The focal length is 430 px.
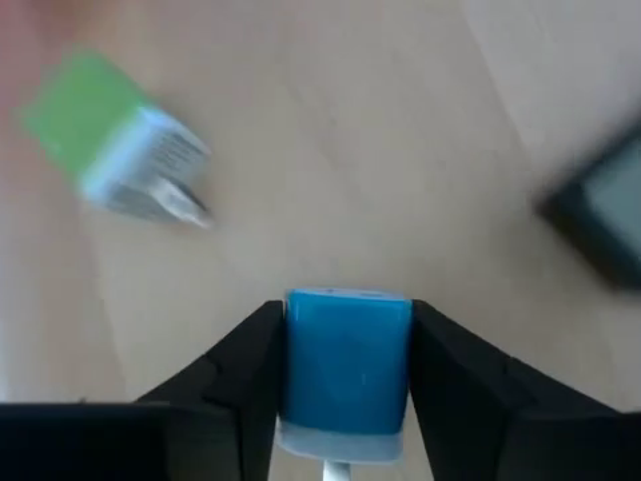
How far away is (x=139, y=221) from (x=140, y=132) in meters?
0.042

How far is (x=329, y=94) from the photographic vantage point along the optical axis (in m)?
0.135

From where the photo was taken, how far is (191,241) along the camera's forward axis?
139 millimetres

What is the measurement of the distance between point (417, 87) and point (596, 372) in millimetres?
91

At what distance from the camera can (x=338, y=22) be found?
0.446 feet

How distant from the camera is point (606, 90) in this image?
11.9 centimetres

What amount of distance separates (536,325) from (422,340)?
4.7 cm

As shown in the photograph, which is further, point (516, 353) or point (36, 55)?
point (36, 55)

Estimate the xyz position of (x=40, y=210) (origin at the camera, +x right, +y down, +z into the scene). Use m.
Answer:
(-0.102, -0.011, 0.152)

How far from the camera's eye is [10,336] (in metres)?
0.150

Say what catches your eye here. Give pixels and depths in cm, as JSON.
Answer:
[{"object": "green-and-white plug block", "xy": [116, 138], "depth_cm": 11.1}, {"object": "small blue rectangular block", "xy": [346, 368], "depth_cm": 8.9}]

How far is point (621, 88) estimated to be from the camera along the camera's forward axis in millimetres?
119

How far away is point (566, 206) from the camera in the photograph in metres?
0.108

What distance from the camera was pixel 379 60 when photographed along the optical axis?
13.2 cm

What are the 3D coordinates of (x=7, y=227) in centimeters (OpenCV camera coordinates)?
(-11.7, -0.5, 15.4)

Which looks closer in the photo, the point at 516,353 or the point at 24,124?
the point at 516,353

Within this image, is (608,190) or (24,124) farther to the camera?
(24,124)

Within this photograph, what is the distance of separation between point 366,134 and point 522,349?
0.074m
